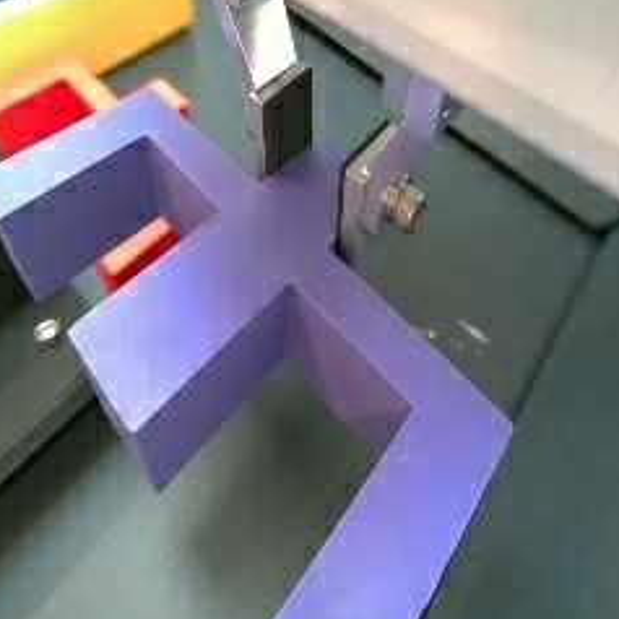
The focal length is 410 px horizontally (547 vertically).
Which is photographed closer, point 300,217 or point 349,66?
point 300,217

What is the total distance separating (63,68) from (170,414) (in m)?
0.263

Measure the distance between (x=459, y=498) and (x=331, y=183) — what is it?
0.088 metres

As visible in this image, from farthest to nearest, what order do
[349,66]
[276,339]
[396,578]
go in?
[349,66]
[276,339]
[396,578]

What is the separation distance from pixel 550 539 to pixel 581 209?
0.204 m

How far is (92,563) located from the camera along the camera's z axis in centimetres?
17.1

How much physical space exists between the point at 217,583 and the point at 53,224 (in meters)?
0.127

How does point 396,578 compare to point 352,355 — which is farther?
point 352,355

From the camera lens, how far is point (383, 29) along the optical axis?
7.7cm

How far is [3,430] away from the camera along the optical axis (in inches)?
7.28

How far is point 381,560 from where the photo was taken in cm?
8.6

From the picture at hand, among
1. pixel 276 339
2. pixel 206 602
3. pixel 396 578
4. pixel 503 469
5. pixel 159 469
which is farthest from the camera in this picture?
pixel 503 469

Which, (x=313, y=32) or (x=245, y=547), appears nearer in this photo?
(x=245, y=547)

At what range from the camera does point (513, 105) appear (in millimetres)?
66

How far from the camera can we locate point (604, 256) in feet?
0.893

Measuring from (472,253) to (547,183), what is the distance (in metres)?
0.081

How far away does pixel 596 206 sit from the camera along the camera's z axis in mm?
292

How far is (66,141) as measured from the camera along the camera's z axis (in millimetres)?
140

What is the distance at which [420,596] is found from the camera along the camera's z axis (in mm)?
84

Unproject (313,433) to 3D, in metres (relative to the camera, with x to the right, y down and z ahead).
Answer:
(0.002, 0.048, 0.209)

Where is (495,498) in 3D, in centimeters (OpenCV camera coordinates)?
(8.7, 6.6, 19.0)

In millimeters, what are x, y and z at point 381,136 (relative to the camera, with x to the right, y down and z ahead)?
(21, -38, 119)

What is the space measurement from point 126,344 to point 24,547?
124 mm
